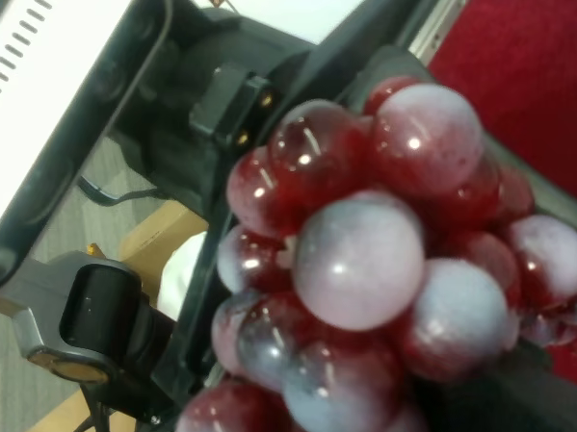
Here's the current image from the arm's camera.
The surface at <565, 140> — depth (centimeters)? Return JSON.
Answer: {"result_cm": 53.6}
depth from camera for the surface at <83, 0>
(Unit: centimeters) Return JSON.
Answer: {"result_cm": 11.1}
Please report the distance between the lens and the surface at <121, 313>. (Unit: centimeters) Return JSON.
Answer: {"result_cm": 45.4}
